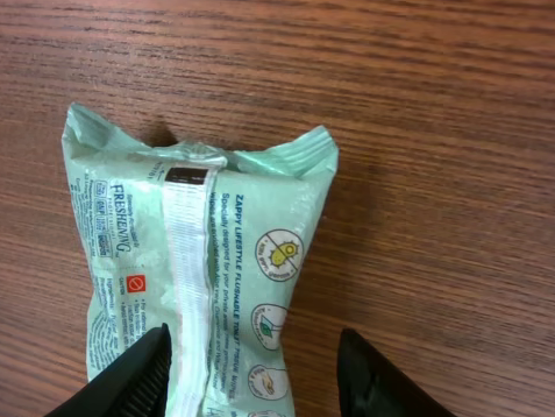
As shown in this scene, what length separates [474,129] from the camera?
11.0 cm

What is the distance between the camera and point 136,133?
0.423 feet

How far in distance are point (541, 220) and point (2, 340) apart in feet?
0.71

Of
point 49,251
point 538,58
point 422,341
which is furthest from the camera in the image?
point 49,251

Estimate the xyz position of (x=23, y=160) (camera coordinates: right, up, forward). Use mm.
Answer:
(-99, 19, 140)

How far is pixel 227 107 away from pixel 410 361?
0.10m

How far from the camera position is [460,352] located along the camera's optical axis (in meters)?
0.12

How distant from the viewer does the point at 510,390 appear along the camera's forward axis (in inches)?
4.92

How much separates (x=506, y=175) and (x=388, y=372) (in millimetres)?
72

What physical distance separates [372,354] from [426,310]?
0.05m

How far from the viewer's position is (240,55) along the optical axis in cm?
11.7

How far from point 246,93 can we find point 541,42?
0.266 ft

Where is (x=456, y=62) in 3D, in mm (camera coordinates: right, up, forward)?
(49, 40, 107)

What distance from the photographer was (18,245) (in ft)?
0.49

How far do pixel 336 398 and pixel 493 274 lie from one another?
0.07m

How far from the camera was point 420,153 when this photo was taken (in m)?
0.11

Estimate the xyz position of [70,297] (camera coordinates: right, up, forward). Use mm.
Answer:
(-86, -37, 151)

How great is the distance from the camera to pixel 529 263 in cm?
11.5

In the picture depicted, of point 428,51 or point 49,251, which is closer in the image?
point 428,51

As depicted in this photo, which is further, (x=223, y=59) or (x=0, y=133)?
(x=0, y=133)

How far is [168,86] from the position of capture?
4.86 inches

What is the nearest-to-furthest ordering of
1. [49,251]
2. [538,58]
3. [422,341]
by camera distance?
[538,58] < [422,341] < [49,251]

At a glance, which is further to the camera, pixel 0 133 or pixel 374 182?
pixel 0 133
